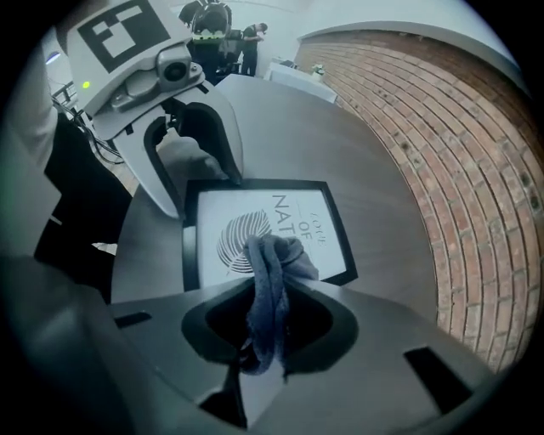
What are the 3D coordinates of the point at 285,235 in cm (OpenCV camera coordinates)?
(1.9, 2.5, 15.2)

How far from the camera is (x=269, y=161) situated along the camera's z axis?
0.670 feet

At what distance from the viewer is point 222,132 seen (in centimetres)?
11.1

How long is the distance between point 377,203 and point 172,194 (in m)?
0.37

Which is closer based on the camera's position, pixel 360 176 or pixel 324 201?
pixel 324 201

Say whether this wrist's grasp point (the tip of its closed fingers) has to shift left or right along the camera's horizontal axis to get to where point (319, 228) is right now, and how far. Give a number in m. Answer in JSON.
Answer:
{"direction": "right", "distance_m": 0.074}

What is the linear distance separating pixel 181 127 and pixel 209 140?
0.122ft

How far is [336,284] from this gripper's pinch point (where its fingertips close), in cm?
10.3

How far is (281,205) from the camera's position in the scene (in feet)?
0.55

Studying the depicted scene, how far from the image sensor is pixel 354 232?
7.55 inches

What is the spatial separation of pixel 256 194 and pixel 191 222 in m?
0.09

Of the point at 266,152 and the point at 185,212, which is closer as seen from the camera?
the point at 185,212

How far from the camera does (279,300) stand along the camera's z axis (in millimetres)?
81

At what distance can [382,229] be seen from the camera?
0.713ft

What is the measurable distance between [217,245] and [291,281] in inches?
3.33

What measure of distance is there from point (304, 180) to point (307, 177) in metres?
0.02

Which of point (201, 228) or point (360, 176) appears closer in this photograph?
point (201, 228)

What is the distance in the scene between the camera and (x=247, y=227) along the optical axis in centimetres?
14.5

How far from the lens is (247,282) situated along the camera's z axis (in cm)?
9.2

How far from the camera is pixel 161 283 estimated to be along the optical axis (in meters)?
0.10

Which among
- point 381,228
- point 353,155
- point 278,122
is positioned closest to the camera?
point 381,228

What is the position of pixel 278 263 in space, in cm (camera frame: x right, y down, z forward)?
(0.7, 4.0, 10.0)

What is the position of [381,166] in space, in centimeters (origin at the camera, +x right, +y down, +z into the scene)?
(38.8, -16.9, 34.9)

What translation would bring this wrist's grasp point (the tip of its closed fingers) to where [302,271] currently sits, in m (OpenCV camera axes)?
(0.037, -0.001, 0.004)

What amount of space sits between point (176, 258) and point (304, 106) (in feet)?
1.82

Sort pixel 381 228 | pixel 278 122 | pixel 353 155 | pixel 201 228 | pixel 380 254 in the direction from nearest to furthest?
pixel 201 228 < pixel 380 254 < pixel 381 228 < pixel 278 122 < pixel 353 155

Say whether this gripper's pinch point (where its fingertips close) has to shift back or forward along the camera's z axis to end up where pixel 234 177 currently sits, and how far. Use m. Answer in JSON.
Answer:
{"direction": "forward", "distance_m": 0.034}
